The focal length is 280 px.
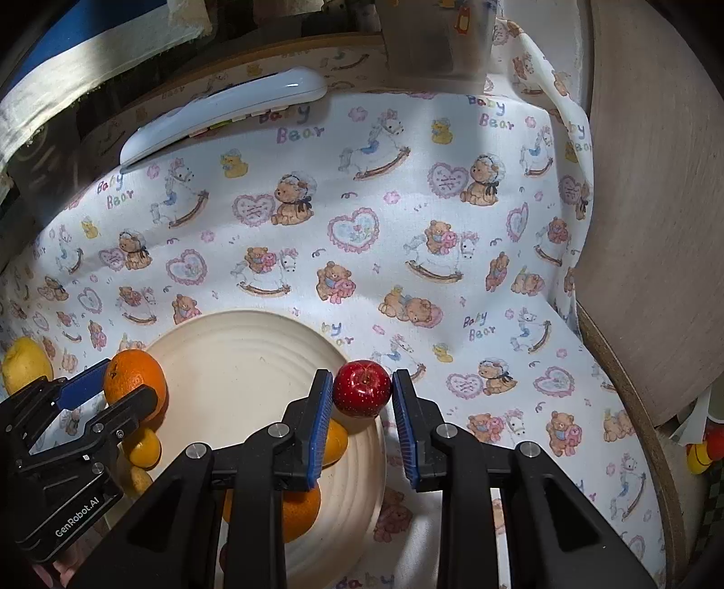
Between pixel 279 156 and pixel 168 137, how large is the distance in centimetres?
7.1

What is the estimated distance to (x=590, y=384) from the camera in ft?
0.503

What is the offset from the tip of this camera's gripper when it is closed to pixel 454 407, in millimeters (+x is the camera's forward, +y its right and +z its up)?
(41, 60, -31)

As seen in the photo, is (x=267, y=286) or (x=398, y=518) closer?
(x=398, y=518)

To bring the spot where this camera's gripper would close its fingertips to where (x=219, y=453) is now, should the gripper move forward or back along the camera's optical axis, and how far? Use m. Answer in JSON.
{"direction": "back", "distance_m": 0.064}

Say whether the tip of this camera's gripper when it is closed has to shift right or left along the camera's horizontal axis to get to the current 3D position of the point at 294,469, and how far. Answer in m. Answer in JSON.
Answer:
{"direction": "left", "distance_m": 0.019}

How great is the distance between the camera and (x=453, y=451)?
64mm

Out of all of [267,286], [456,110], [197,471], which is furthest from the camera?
[267,286]

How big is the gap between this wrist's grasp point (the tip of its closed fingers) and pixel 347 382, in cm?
1.8

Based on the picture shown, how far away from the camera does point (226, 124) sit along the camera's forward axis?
120mm

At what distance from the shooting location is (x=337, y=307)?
0.711 ft

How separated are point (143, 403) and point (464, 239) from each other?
23.8 centimetres

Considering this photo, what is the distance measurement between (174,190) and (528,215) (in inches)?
10.27

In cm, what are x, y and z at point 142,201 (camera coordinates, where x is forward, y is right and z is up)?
(13.3, -14.7, 6.9)

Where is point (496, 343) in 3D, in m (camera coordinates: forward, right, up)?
(0.216, 0.114, -0.032)

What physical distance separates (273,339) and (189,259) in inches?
3.56

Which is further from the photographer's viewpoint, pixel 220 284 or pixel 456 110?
pixel 220 284

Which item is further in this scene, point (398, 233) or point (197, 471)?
point (398, 233)

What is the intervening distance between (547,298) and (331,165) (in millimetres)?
234

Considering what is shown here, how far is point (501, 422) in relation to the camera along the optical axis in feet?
0.491

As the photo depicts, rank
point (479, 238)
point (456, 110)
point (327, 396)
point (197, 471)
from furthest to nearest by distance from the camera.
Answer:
point (479, 238), point (456, 110), point (327, 396), point (197, 471)

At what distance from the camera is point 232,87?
103 mm

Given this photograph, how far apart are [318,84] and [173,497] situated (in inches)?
6.86

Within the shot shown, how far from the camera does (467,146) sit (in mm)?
154

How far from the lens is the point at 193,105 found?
10.3cm

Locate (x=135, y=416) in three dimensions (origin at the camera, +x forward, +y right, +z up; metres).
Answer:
(0.110, -0.131, -0.064)

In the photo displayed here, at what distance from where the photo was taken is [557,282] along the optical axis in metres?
0.214
